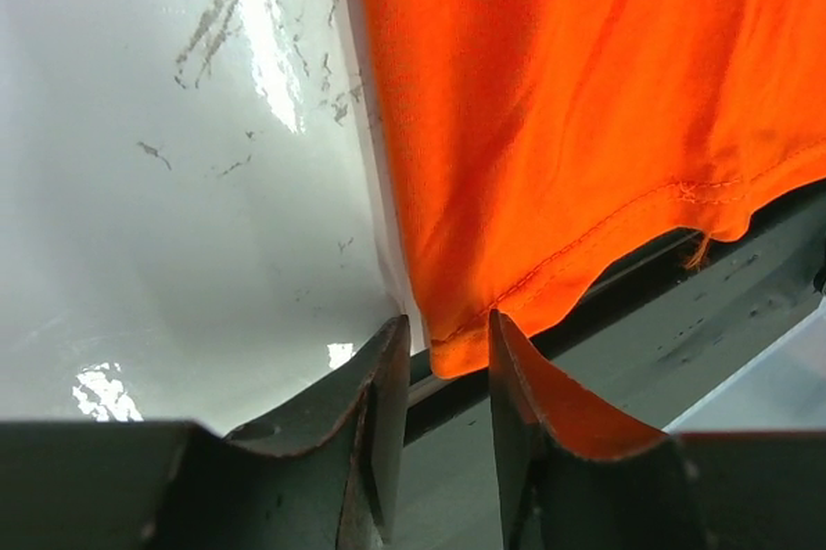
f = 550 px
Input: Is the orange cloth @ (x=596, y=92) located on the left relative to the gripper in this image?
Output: no
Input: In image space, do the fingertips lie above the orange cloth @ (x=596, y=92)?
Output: no
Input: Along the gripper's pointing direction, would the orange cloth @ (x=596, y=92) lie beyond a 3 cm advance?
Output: yes
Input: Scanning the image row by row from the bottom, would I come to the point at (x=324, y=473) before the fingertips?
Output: yes
